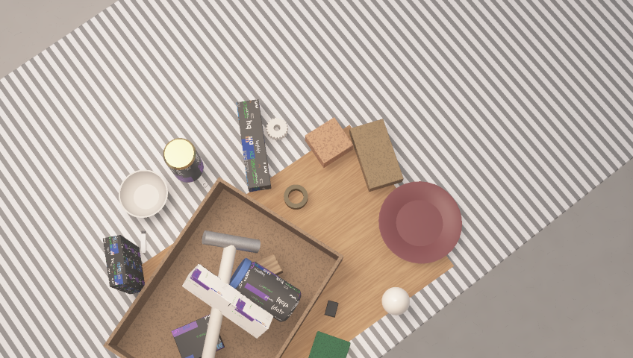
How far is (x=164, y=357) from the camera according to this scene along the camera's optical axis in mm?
1600

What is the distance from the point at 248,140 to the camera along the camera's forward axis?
1.67 m

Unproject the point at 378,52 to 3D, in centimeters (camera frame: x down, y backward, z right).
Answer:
(-28.0, -175.5, 13.6)

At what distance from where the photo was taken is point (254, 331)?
5.025 feet

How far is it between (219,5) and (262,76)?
19.6 centimetres

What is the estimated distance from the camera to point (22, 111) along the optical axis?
1.72 meters

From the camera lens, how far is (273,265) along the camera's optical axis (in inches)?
63.13

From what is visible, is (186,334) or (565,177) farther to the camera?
(565,177)

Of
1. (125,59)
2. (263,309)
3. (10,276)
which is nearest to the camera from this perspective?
(263,309)

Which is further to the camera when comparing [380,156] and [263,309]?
[380,156]

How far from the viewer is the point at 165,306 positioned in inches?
63.92

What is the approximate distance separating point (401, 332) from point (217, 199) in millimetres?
471

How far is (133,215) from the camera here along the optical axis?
5.356 feet

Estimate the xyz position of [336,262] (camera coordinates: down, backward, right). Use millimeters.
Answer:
(165, -1574, 39)

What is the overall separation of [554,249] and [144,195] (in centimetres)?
141.9

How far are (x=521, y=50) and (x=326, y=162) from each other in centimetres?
51.0

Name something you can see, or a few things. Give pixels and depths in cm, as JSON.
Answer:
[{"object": "box", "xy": [375, 155], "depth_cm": 166.7}, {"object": "jar", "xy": [266, 289], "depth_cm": 152.8}]

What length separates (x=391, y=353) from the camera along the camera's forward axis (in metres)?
2.44
